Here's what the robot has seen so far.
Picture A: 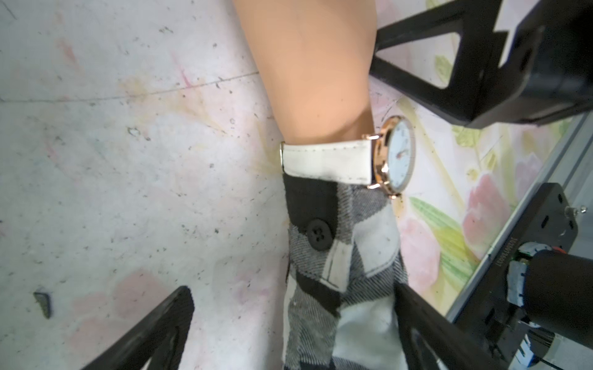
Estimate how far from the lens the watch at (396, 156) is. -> 8.7 centimeters
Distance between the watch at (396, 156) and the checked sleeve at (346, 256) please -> 4.4 centimeters
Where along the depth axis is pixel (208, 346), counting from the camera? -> 11.9 centimeters
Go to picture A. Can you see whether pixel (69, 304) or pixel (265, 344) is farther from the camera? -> Pixel (265, 344)
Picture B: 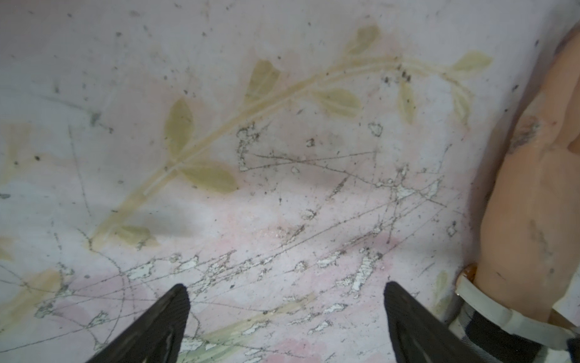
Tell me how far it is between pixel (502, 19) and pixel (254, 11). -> 14.2 centimeters
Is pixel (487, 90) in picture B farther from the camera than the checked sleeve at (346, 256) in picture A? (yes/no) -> Yes
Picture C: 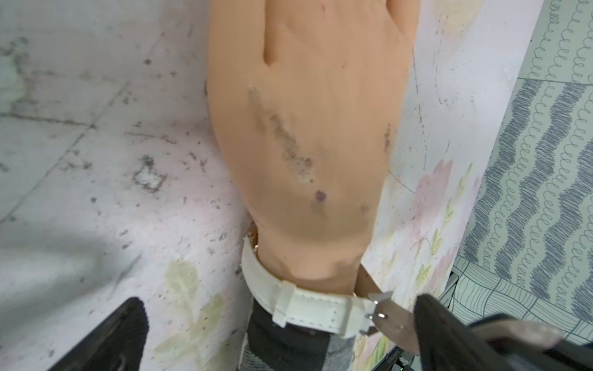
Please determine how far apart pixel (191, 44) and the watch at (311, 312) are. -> 10.7 centimeters
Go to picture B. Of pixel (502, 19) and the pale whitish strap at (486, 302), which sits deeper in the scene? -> The pale whitish strap at (486, 302)
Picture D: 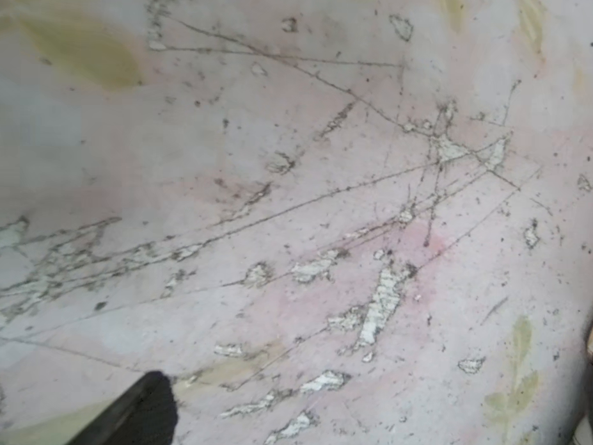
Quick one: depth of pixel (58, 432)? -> 15.4 centimeters
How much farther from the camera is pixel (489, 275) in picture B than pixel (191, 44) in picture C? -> 7.9 centimeters
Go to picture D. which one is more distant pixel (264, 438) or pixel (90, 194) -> Pixel (264, 438)
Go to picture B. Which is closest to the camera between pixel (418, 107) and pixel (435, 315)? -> Pixel (418, 107)
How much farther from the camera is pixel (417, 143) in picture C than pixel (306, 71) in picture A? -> 16.4 centimeters
